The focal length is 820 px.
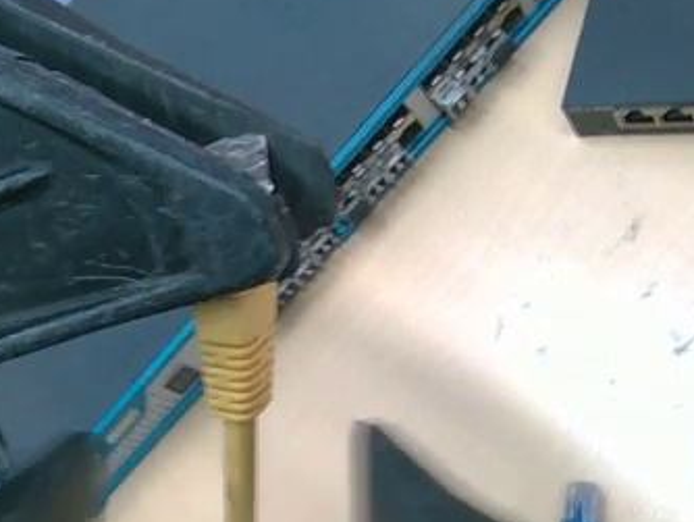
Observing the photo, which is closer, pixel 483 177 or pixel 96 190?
pixel 96 190

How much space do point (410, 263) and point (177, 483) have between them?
0.16 metres

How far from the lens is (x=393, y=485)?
11.0 cm

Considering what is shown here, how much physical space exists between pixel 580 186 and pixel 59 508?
0.984ft

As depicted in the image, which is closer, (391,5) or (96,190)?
(96,190)

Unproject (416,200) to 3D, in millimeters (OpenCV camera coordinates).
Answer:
(32, -28, 403)

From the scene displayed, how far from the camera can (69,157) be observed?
11.5cm

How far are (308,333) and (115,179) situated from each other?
29.6cm

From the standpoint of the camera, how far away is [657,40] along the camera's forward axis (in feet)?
1.12

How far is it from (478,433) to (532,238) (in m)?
0.09

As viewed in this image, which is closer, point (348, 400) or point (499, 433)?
point (499, 433)

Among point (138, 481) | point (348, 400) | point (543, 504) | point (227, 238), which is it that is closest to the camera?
point (227, 238)

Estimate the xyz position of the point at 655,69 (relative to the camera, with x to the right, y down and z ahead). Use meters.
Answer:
(0.118, -0.073, 0.339)

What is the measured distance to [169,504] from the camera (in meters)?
0.41

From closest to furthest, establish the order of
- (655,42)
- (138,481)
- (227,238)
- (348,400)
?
(227,238) < (655,42) < (348,400) < (138,481)

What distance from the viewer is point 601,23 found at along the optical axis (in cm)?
35.9

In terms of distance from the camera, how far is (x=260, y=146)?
0.12 metres

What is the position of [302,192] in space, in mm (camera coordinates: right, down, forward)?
(-7, -10, 127)

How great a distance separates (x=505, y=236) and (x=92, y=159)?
0.914 feet

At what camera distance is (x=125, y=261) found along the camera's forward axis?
11.8cm

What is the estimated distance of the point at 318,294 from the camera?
0.41 meters

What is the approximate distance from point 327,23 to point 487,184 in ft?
0.38

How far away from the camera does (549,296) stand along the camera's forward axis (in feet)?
1.15
